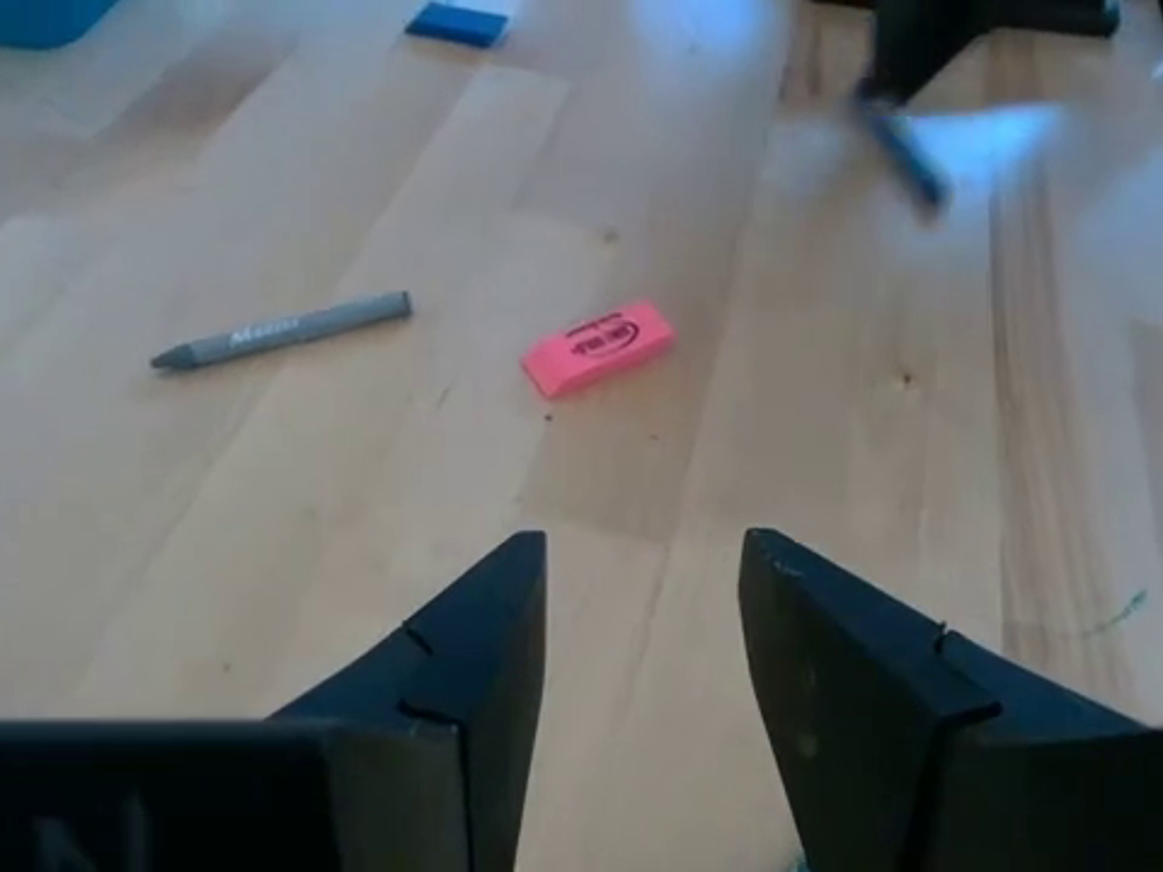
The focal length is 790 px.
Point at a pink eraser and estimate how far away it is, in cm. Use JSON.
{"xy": [587, 352], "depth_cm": 26.8}
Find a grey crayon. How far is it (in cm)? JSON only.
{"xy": [289, 330], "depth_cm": 27.3}
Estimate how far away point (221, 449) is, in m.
0.25
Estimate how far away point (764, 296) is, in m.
0.29
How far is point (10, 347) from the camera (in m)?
0.27
